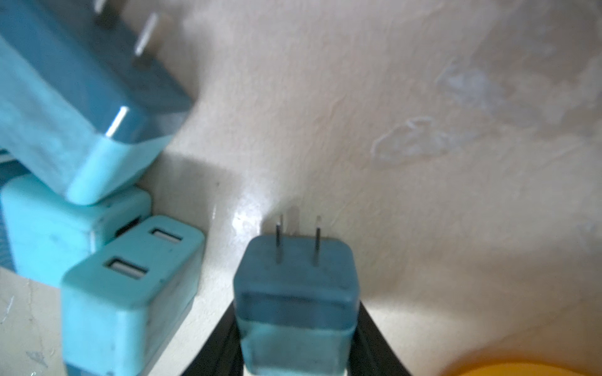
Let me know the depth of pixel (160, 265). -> ~73 mm
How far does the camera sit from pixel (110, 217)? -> ~75 mm
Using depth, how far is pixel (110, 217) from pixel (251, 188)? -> ~50 mm
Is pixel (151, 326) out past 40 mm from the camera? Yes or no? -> yes
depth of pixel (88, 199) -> ~68 mm
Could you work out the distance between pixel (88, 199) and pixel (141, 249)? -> ~22 mm
